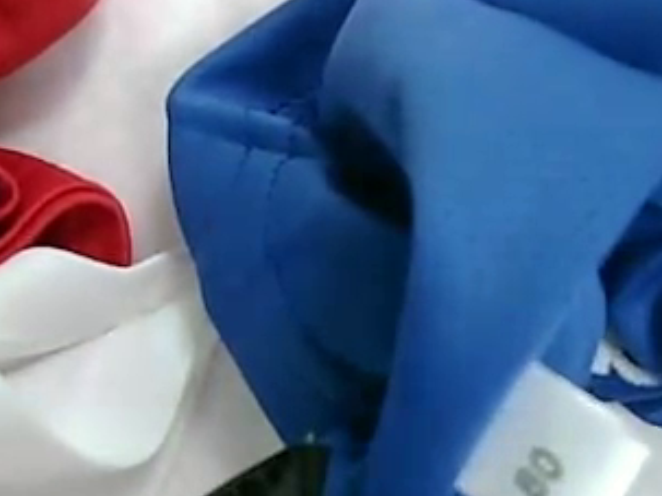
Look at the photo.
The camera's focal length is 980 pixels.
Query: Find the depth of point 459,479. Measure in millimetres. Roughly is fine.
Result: 108 mm
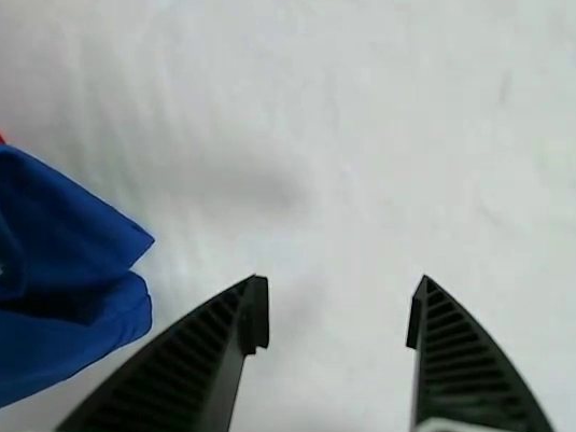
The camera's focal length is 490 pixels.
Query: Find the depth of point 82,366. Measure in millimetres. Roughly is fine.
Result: 148 mm
